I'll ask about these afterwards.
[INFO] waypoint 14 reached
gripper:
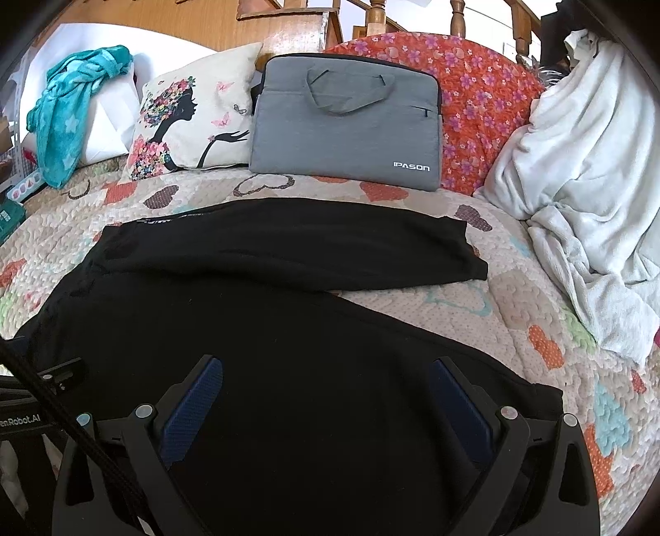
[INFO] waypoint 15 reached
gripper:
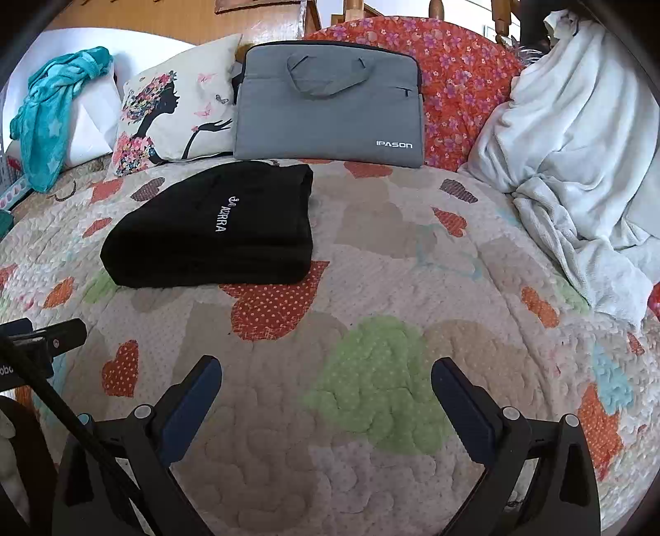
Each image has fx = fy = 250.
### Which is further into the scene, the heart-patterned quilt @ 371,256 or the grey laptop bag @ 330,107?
The grey laptop bag

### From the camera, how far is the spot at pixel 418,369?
14 centimeters

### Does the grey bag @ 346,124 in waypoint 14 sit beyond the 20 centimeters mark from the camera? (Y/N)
Y

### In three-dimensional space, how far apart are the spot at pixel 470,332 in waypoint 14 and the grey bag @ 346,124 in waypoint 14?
42 centimeters

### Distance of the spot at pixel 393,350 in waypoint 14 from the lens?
17 centimeters

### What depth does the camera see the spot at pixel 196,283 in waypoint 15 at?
18 centimeters

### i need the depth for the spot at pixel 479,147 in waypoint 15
43 centimeters

